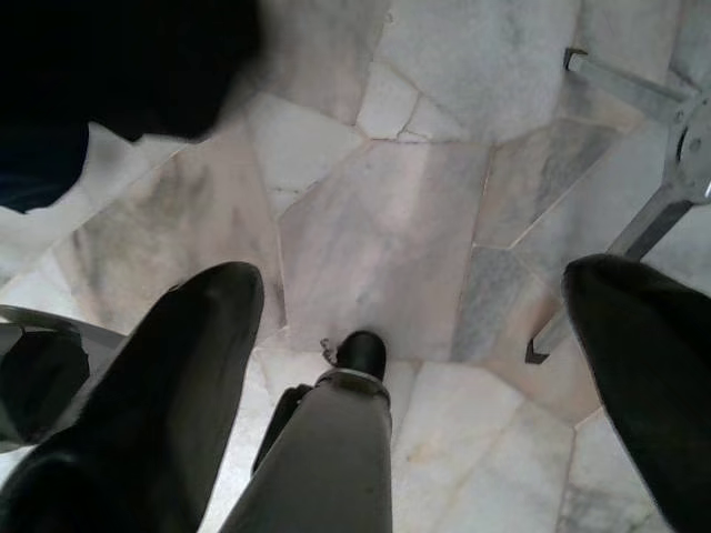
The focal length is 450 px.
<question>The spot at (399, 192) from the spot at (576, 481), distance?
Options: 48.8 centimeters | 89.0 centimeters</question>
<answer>48.8 centimeters</answer>
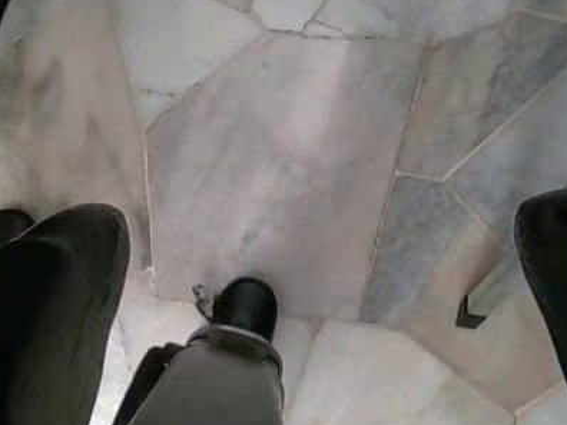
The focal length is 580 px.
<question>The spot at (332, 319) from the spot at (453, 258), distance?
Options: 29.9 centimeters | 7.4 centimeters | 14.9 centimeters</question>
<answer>14.9 centimeters</answer>
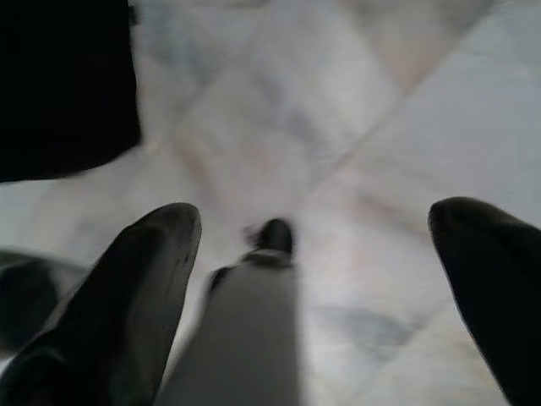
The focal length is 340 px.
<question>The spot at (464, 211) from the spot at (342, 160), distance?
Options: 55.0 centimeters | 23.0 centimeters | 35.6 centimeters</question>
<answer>55.0 centimeters</answer>
